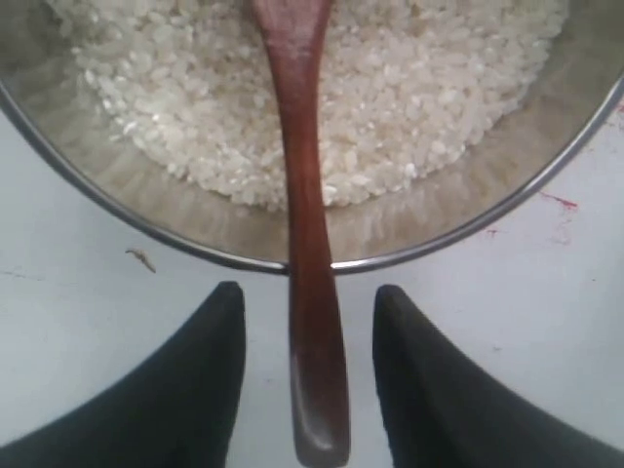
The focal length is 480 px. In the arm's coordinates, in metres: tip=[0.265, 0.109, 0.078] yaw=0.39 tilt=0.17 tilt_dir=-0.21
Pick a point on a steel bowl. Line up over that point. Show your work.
Steel bowl: pixel (89, 190)
Where the gripper would land: (308, 339)
Error right in the picture ≈ -0.048 m
Error up in the picture ≈ 0.037 m
Picture right, in the arm's axes = (cos(yaw), sin(yaw)) = (cos(0.39), sin(0.39)) = (0.925, 0.380)
Picture up, in the arm's axes = (-sin(yaw), cos(yaw)) = (-0.380, 0.925)
Move = error right × picture right + error up × picture up = -0.048 × (0.925, 0.380) + 0.037 × (-0.380, 0.925) = (-0.058, 0.016) m
Goal = tip + move = (0.265, 0.109) + (-0.058, 0.016) = (0.207, 0.125) m
Distance to move = √((-0.058)² + 0.016²) = 0.060 m
Already lined up (within 0.02 m)? 0.060 ≥ 0.02, so no
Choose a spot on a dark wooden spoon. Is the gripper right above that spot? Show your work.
Dark wooden spoon: pixel (304, 175)
Where the gripper would land: (308, 339)
Error right in the picture ≈ -0.001 m
Error up in the picture ≈ 0.040 m
Picture right, in the arm's axes = (cos(yaw), sin(yaw)) = (cos(0.39), sin(0.39)) = (0.925, 0.380)
Picture up, in the arm's axes = (-sin(yaw), cos(yaw)) = (-0.380, 0.925)
Move = error right × picture right + error up × picture up = -0.001 × (0.925, 0.380) + 0.040 × (-0.380, 0.925) = (-0.016, 0.037) m
Goal = tip + move = (0.265, 0.109) + (-0.016, 0.037) = (0.249, 0.146) m
Distance to move = √((-0.016)² + 0.037²) = 0.040 m
Lined up (within 0.02 m)? 0.040 ≥ 0.02, so no
